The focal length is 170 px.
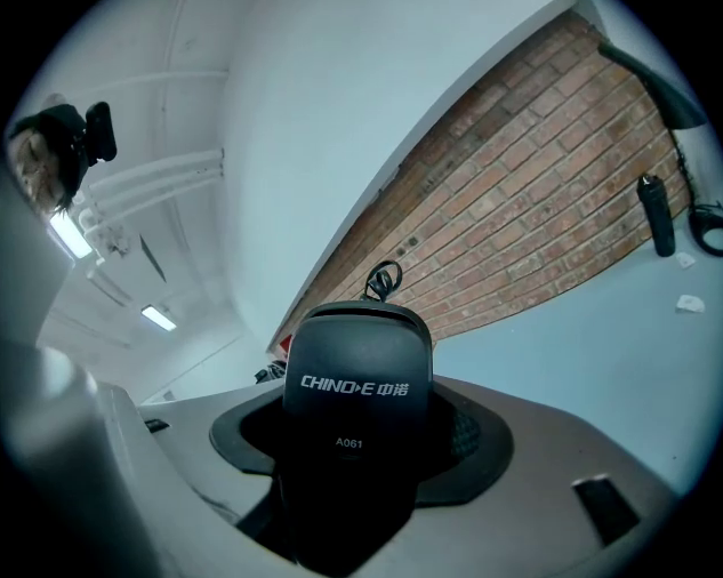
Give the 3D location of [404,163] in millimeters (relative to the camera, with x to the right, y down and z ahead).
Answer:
(155, -443, 524)

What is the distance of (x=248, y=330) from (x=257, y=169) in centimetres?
425.8

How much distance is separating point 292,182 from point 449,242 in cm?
71.8

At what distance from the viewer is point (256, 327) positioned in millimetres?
2764

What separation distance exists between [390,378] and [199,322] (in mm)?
5239

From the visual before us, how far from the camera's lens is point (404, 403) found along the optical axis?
0.241 ft

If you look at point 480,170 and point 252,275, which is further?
point 252,275

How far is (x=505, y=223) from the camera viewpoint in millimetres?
429

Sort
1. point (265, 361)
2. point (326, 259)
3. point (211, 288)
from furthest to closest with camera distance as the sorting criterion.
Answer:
point (265, 361) > point (211, 288) > point (326, 259)

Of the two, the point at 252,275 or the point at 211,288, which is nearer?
the point at 252,275

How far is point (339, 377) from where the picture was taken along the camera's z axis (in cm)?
7.7

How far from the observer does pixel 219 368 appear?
3187 millimetres

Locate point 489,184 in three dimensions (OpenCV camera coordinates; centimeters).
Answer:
(38.9, -31.7, 40.7)

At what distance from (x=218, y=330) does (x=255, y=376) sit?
1.508 m

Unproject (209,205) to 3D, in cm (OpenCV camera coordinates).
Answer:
(-183.2, -102.4, 155.0)

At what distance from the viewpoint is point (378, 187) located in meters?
0.566

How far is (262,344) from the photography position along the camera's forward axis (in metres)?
3.359

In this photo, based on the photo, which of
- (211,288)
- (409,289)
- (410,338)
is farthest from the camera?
(211,288)

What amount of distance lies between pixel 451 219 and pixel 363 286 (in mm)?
540

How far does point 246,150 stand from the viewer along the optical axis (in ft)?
2.571

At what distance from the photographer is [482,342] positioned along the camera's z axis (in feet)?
1.781

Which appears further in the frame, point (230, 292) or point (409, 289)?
point (230, 292)

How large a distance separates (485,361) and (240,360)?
4824 millimetres
